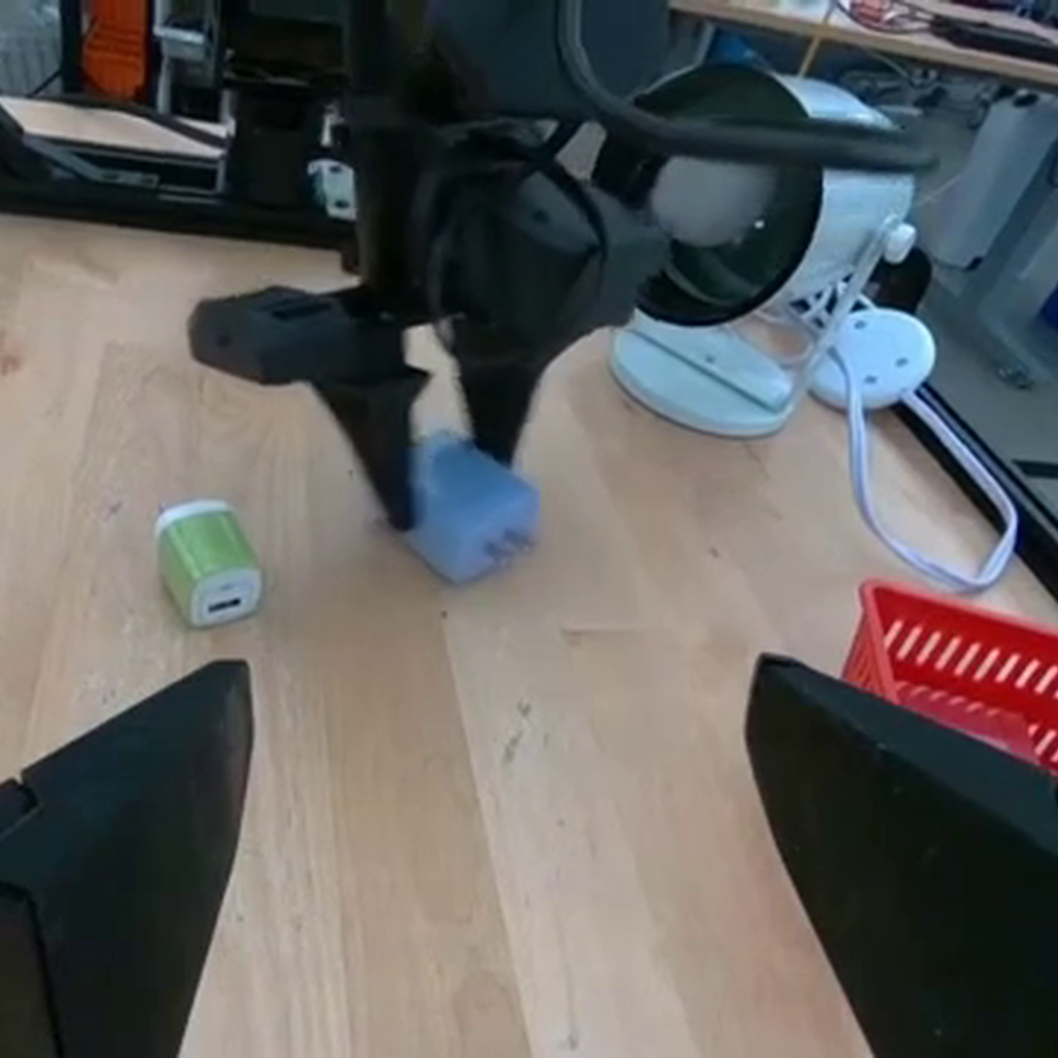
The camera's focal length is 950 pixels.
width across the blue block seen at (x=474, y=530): 4.6 centimetres
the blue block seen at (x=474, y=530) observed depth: 35.5 centimetres
